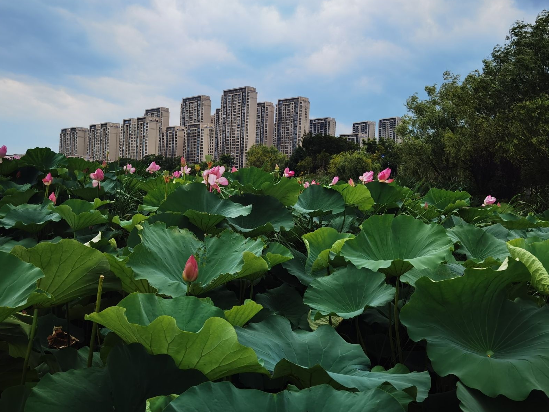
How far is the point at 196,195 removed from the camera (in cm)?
163

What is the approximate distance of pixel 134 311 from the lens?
76 cm

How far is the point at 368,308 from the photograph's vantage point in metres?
1.24

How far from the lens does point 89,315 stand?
2.06ft

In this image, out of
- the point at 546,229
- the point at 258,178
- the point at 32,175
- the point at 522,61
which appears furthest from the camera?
the point at 522,61

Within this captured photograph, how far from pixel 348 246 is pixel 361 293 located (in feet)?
0.50

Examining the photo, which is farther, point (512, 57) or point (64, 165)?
point (512, 57)

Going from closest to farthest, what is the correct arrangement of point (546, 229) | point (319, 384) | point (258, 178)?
point (319, 384) < point (546, 229) < point (258, 178)

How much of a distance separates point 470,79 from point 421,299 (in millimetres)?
22702

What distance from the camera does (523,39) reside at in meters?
17.0

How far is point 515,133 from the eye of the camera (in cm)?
1457

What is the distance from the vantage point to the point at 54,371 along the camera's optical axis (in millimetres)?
883

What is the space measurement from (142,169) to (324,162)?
3715 cm

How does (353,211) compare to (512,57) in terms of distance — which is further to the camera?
(512,57)

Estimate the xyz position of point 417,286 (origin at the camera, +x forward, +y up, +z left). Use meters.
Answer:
(0.92, -0.18, -0.32)

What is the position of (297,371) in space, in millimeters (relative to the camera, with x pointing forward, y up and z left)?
(728, -290, -40)

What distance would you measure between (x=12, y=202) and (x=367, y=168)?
20.8 meters

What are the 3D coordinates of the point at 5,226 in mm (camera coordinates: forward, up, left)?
(1795, -91, 1191)

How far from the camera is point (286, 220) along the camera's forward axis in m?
1.64

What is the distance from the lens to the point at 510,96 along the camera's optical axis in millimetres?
17148

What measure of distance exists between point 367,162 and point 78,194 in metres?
22.9

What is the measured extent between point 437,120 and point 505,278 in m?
23.7
